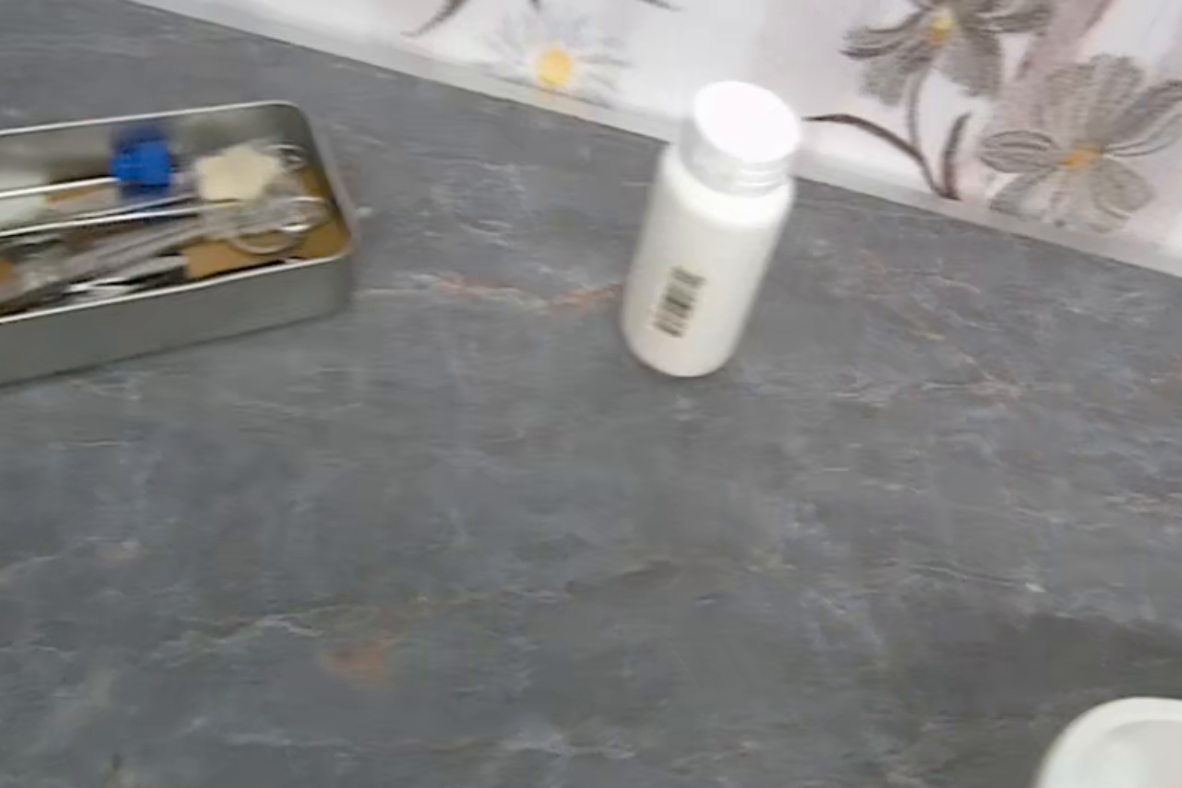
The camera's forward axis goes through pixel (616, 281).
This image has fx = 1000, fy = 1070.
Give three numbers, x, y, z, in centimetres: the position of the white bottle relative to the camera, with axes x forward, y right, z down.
(35.2, 2.3, -1.6)

